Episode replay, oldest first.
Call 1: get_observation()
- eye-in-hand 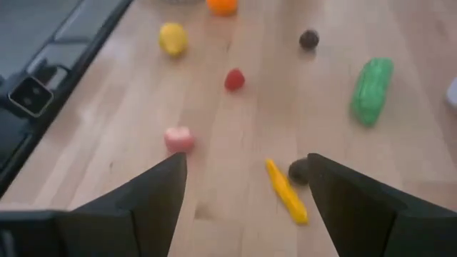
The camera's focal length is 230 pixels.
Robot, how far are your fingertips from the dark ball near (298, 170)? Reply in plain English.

The gap is 4.7 in.

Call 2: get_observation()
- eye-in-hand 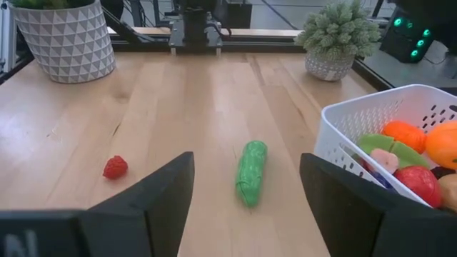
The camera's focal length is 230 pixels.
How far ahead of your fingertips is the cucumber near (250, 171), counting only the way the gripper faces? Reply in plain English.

Looks like 5.1 in.

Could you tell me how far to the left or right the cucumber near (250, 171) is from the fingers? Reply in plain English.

My estimate is 0.6 in to the right.

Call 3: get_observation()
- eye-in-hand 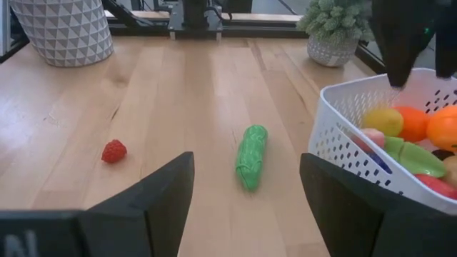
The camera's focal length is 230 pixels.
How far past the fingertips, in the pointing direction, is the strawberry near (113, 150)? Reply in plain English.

5.4 in more.

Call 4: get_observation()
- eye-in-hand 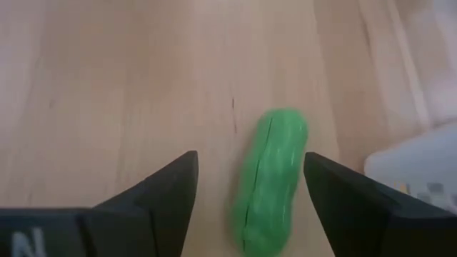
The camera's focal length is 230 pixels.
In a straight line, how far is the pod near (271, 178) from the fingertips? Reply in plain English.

It measures 0.6 in.

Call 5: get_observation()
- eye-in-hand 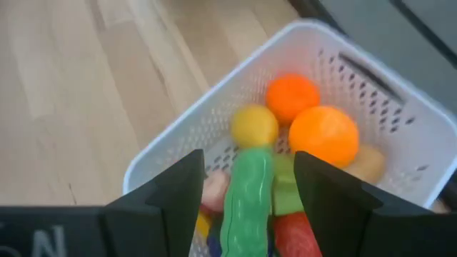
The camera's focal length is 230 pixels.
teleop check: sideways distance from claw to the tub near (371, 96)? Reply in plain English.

From here, 4.4 in to the right.

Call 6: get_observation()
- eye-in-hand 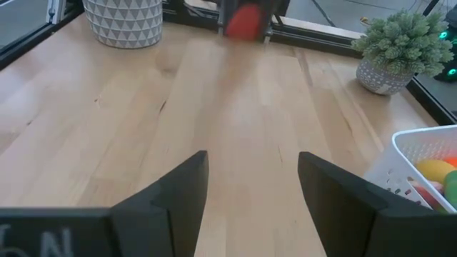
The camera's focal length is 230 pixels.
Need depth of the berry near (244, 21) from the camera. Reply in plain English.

Roughly 6.7 in.

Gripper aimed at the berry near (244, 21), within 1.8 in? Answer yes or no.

no

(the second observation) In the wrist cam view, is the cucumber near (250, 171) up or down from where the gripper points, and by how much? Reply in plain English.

Moving 3.2 in down aligns it.

